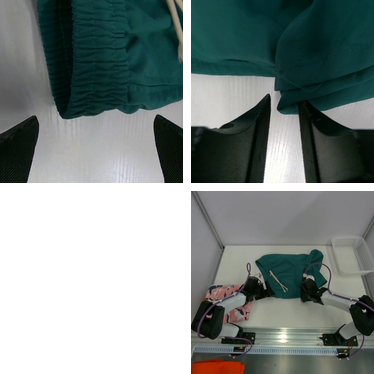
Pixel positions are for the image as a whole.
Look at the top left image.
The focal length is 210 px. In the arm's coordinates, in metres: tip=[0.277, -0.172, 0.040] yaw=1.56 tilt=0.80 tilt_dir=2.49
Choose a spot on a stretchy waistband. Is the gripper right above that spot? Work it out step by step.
Stretchy waistband: pixel (90, 44)
Where the gripper would land: (90, 117)
Offset right in the picture ≈ -0.002 m
Offset up in the picture ≈ 0.051 m
Picture right, in the arm's axes = (cos(yaw), sin(yaw)) = (cos(1.56), sin(1.56)) = (0.011, 1.000)
Picture up, in the arm's axes = (-sin(yaw), cos(yaw)) = (-1.000, 0.011)
Move = offset right × picture right + offset up × picture up = -0.002 × (0.011, 1.000) + 0.051 × (-1.000, 0.011) = (-0.051, -0.001) m
Goal = tip + move = (0.277, -0.172) + (-0.051, -0.001) = (0.226, -0.173) m
Length of the move = √((-0.051)² + (-0.001)²) = 0.051 m
Lined up (within 0.02 m)? 0.051 ≥ 0.02, so no
